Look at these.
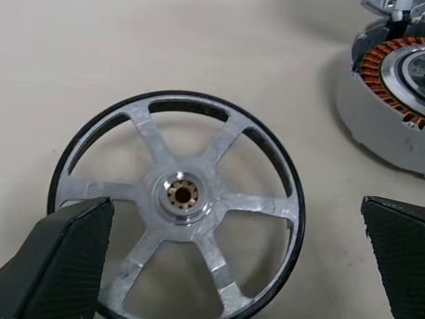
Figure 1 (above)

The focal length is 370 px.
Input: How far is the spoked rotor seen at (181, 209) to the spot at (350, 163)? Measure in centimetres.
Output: 8.6 centimeters.
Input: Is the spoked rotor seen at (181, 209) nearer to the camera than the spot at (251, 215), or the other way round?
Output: The spoked rotor seen at (181, 209).
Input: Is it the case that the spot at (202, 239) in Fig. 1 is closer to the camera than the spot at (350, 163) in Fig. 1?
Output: Yes.
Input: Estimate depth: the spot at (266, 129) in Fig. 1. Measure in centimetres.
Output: 13.0 centimeters.
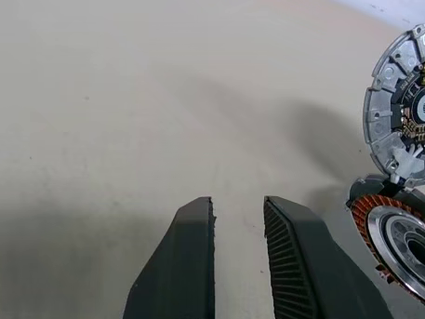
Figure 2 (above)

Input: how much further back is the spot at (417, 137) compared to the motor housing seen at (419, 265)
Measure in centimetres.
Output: 4.7 centimeters.
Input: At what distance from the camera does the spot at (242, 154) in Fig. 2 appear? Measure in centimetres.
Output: 21.1 centimeters.
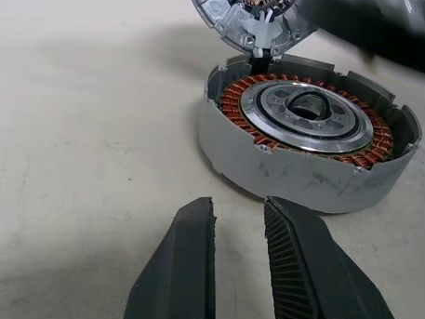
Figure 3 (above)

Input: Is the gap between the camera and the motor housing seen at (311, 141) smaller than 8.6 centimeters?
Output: No.
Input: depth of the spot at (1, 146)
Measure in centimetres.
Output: 14.9 centimeters.
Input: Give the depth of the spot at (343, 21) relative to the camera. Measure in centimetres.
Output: 12.4 centimeters.
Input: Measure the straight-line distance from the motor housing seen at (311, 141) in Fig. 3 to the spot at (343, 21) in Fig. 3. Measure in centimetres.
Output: 4.3 centimeters.
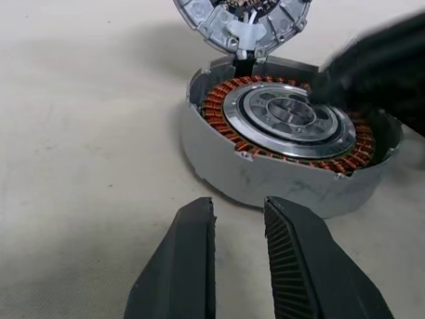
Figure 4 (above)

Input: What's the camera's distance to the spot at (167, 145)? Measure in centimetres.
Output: 16.9 centimeters.
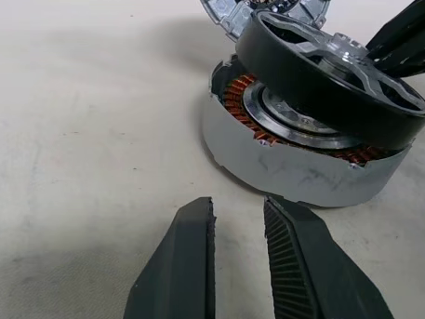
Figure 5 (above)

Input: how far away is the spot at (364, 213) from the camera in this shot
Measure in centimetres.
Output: 15.1 centimeters.
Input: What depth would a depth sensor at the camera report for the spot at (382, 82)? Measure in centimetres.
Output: 15.0 centimeters.
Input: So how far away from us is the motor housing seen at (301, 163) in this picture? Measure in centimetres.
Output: 13.5 centimeters.
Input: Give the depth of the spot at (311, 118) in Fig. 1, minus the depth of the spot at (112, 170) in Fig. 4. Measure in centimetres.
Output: 2.7 centimeters.
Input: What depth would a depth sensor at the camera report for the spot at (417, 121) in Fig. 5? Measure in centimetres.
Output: 13.2 centimeters.
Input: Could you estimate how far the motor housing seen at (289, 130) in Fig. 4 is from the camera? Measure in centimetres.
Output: 15.0 centimeters.
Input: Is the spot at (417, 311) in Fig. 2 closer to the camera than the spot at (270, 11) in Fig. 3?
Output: Yes.
